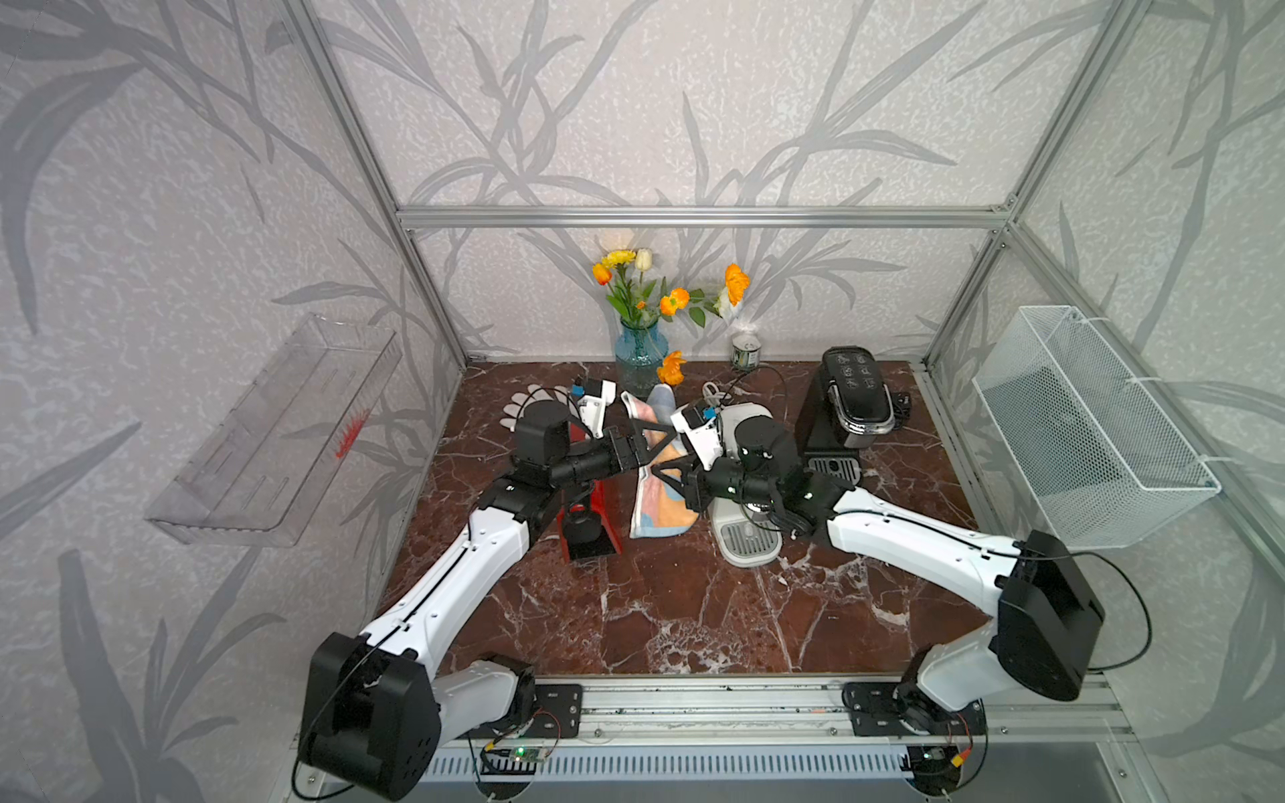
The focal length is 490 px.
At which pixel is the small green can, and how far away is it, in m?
(746, 350), 1.180 m
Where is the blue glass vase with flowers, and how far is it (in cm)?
(643, 363), 107.8 cm
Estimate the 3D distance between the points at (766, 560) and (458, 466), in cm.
66.1
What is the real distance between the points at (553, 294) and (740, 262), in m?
0.43
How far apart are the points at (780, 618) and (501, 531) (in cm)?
53.1
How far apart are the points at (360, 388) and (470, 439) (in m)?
0.41
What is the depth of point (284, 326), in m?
0.72
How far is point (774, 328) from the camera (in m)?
1.22
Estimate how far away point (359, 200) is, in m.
0.88
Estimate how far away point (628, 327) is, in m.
1.05
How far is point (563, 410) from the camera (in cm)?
62.5
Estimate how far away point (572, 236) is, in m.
1.02
